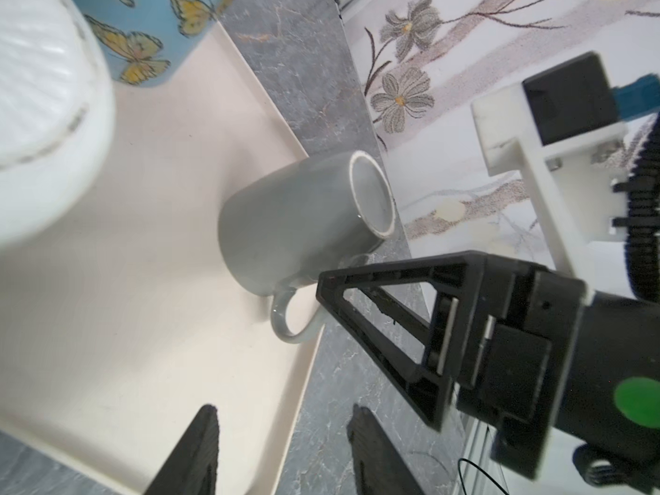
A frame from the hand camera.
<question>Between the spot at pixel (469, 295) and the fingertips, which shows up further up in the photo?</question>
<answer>the spot at pixel (469, 295)</answer>
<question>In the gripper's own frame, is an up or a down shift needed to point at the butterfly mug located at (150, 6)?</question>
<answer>up</answer>
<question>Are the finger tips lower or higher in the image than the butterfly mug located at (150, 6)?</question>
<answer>lower</answer>
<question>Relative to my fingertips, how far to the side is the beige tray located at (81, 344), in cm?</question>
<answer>9.5cm left</answer>
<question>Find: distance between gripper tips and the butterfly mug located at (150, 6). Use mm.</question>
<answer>179mm</answer>
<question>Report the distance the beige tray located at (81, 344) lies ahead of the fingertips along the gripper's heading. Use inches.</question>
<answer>1.9in</answer>
